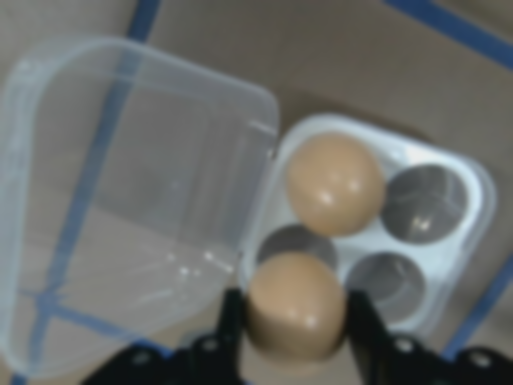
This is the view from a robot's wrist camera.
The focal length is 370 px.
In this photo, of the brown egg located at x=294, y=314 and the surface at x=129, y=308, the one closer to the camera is the brown egg located at x=294, y=314.
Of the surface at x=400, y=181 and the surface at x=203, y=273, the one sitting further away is the surface at x=203, y=273.
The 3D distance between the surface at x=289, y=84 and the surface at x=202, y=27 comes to 2.0 inches.
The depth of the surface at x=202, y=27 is 7.3 inches.
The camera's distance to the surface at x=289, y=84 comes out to 7.5 inches.
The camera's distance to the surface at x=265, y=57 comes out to 7.4 inches.
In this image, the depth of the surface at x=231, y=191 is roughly 8.0 inches.
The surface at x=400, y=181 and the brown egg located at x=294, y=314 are 3.7 inches apart.
